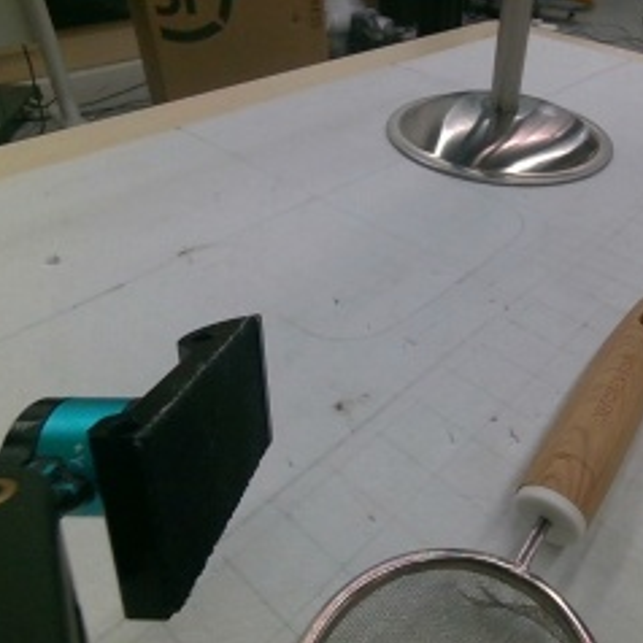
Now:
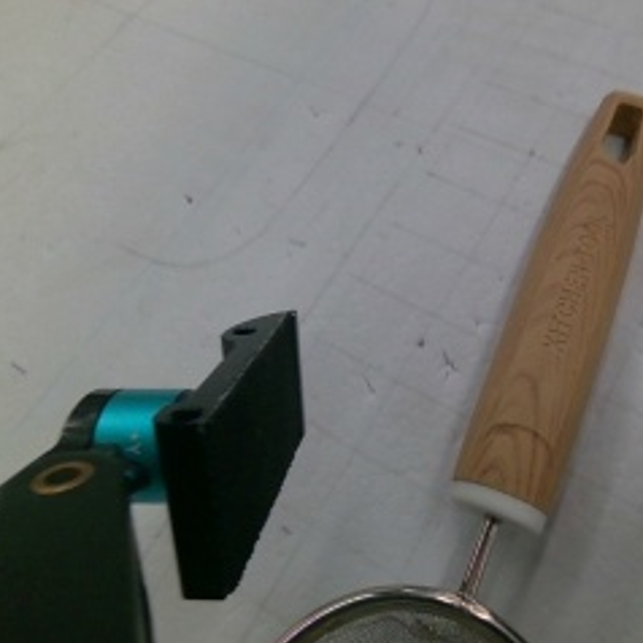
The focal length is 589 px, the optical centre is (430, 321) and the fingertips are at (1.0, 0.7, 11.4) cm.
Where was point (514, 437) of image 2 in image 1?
[569, 462]
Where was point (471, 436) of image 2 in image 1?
[535, 462]
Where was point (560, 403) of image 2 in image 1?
[603, 451]
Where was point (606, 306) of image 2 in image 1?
[637, 408]
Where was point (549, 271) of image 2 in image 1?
[598, 377]
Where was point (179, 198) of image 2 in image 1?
[329, 299]
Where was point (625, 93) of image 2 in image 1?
out of view
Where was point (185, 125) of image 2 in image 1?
[341, 260]
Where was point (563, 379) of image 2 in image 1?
[605, 437]
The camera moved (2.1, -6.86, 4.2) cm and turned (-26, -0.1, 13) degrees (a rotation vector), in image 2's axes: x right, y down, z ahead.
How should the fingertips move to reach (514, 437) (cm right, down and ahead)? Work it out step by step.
In image 1: (569, 462)
Lens distortion: small
With the camera's turn undone = (569, 462) rotated by (26, 0.1, -13) degrees = (569, 157)
Shift in y = 157 - 437 = -280 px
Pixels from centre = 157 - 321 = -164 px
Depth = (focal length * move down - pixels from centre * move ahead) / shift = (589 * (-6.86) - (-164) * 4.2) / (-280) = (-4040.54 - (-688.8)) / (-280) = -3351.74 / (-280) = 12.0 cm
Right of the camera = (x - centre x) * depth / focal length = (514 - 430) * 12.0 / 589 = 1.7 cm
Down from the camera = (y - centre y) * depth / focal length = (437 - 321) * 12.0 / 589 = 2.4 cm
Offset = (right, down, depth) - fingertips = (1.7, 2.4, 12.0) - (1.0, 0.7, 11.4) = (0.7, 1.7, 0.6) cm
Would closing now pinch that exact spot? maybe
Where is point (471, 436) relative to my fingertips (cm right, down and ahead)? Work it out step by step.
In image 1: (535, 462)
Lens distortion: small
With the camera's turn undone = (535, 462) rotated by (26, 0.1, -13) degrees = (535, 164)
Shift in y = 164 - 436 = -272 px
Pixels from centre = 164 - 321 = -157 px
Depth = (focal length * move down - pixels from centre * move ahead) / shift = (589 * (-6.86) - (-157) * 4.2) / (-272) = (-4040.54 - (-659.4)) / (-272) = -3381.14 / (-272) = 12.4 cm
Right of the camera = (x - centre x) * depth / focal length = (471 - 430) * 12.4 / 589 = 0.9 cm
Down from the camera = (y - centre y) * depth / focal length = (436 - 321) * 12.4 / 589 = 2.4 cm
Offset = (right, down, depth) - fingertips = (0.9, 2.4, 12.4) - (1.0, 0.7, 11.4) = (-0.1, 1.7, 1.0) cm
Would closing now pinch that exact spot? no
